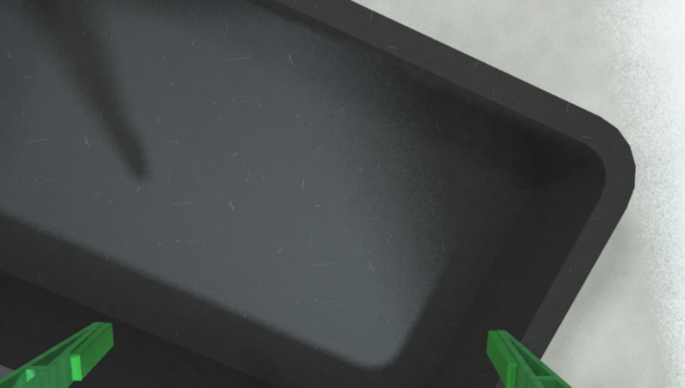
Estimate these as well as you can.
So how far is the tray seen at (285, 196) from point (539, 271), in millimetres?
87
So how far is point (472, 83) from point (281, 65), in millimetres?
71
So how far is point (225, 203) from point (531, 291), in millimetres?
105
